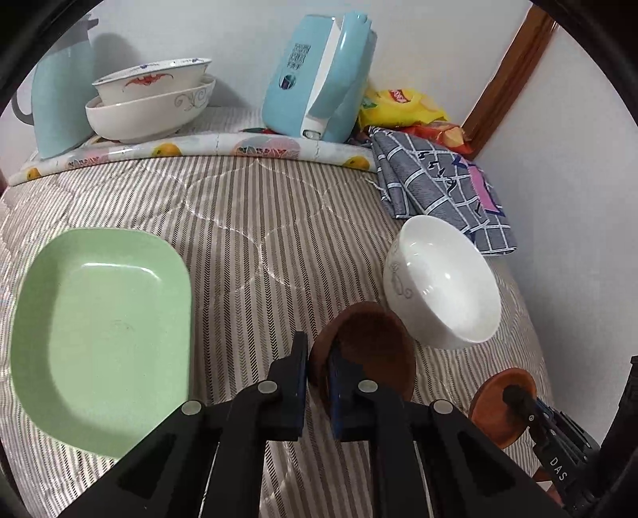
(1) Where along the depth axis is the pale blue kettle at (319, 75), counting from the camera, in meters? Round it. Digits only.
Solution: 0.22
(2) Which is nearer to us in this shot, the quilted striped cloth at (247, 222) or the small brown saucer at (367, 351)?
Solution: small brown saucer
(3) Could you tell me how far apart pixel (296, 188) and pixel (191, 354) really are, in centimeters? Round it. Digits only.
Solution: 21
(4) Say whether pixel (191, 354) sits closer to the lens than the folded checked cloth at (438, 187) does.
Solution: yes
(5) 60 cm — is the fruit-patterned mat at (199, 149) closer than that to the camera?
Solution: yes
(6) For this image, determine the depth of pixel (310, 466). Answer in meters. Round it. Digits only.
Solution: 0.13
